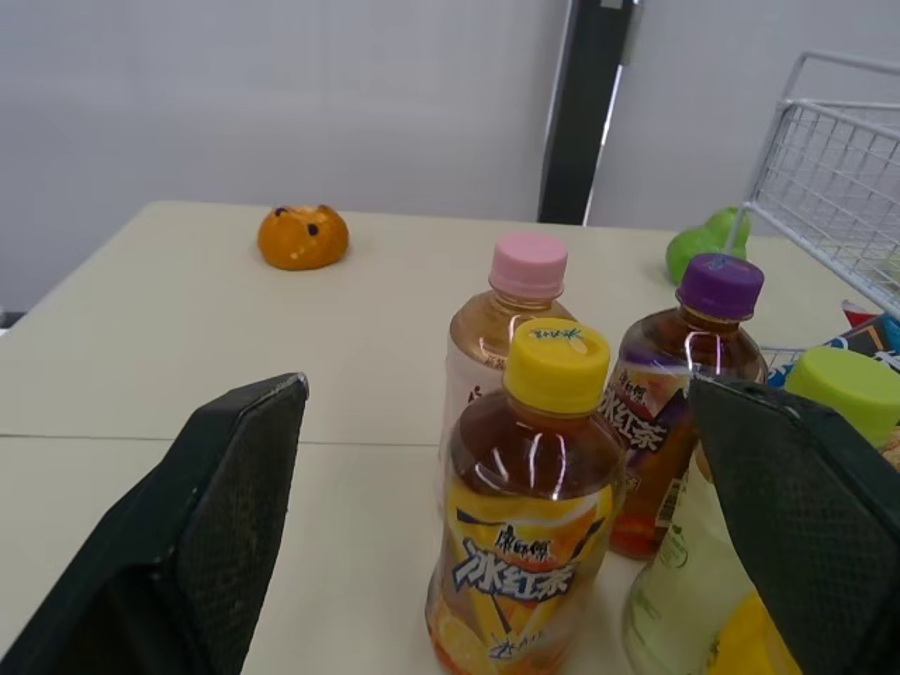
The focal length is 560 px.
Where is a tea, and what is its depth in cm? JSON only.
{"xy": [539, 542], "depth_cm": 16.4}
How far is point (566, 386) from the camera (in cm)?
15.5
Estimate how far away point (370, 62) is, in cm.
70.4
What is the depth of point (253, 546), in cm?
7.5
